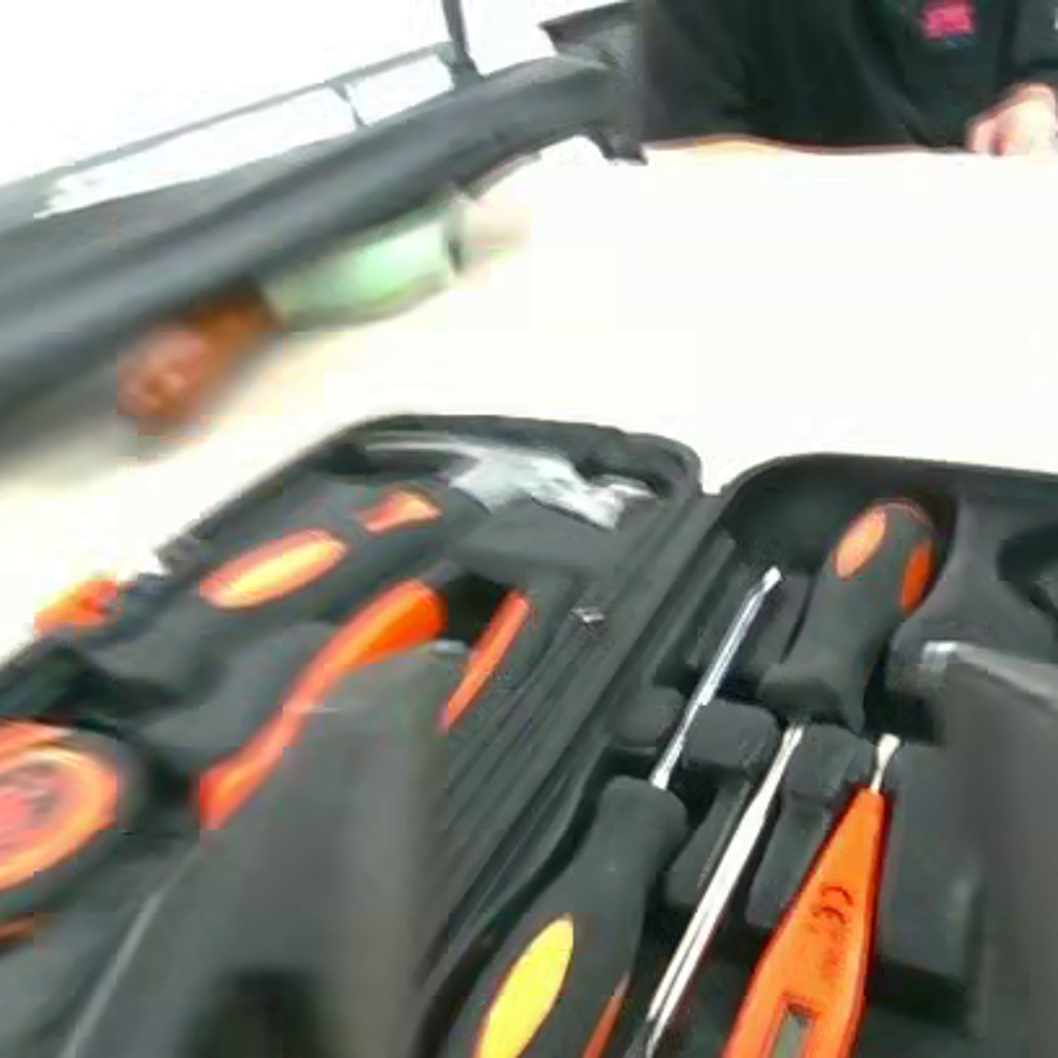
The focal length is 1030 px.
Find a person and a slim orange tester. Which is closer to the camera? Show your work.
Person: pixel (849, 53), depth ≈ 89.0 cm
Slim orange tester: pixel (797, 1025), depth ≈ 16.5 cm
Comparison: 16.5 < 89.0
Answer: slim orange tester
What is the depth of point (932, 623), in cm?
24.2
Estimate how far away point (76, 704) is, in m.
0.25
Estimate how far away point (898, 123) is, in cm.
90.9
